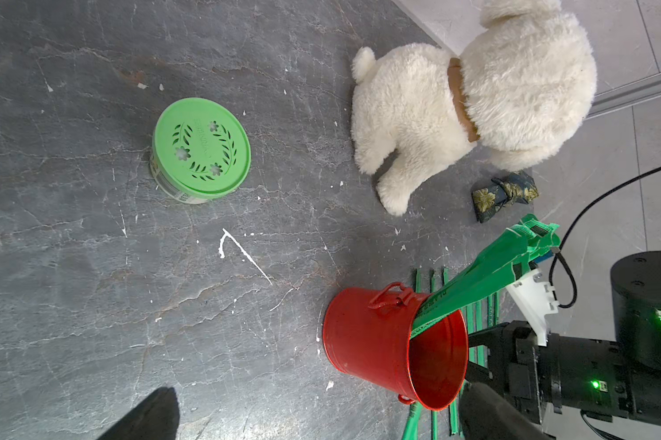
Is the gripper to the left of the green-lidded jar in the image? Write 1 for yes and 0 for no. 0
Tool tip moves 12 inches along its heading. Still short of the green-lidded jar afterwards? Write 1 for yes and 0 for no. 0
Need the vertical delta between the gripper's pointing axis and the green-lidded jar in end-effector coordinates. up 1.9 inches
